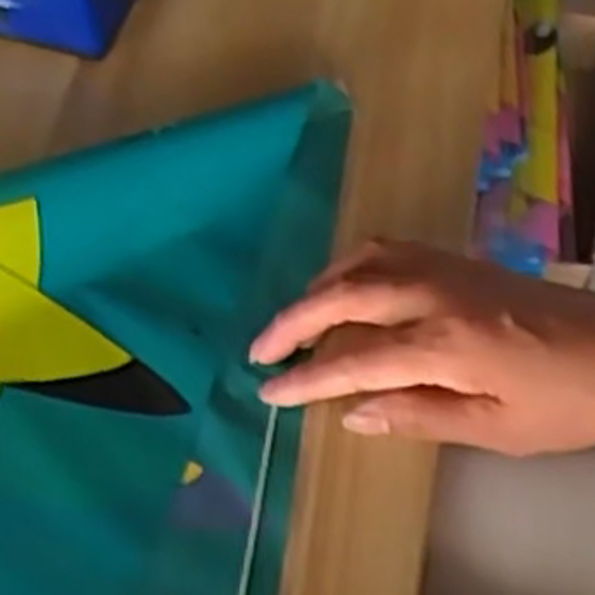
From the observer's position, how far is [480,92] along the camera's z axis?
23.71 inches

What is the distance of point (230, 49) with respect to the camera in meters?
0.61

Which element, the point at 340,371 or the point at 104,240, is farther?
the point at 104,240

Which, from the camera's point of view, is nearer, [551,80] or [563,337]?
[563,337]

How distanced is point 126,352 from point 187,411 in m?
0.04

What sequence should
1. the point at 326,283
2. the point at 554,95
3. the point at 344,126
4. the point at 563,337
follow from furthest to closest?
the point at 554,95 > the point at 344,126 > the point at 326,283 > the point at 563,337

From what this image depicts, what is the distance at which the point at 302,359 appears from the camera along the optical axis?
0.53 m

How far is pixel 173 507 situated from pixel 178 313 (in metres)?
0.09

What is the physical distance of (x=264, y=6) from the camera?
619mm

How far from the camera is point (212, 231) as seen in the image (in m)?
0.56

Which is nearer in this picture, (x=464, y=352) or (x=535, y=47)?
(x=464, y=352)

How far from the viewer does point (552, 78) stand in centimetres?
110.6

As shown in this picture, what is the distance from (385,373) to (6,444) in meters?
0.17

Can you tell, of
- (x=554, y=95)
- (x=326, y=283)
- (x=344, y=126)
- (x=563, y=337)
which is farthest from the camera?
(x=554, y=95)

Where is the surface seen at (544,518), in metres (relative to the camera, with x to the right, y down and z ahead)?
(0.097, 0.087, 0.496)

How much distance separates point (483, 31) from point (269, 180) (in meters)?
0.15

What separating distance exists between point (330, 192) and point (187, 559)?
0.18 m

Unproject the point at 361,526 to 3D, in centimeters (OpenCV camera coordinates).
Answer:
(2.6, 9.3, 50.4)

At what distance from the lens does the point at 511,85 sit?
108.7 cm

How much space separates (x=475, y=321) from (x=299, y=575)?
12.4cm

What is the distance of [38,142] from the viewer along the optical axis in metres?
0.59

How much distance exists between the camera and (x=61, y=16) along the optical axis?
0.58 metres

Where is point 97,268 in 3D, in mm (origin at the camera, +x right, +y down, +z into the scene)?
(-92, -13, 548)
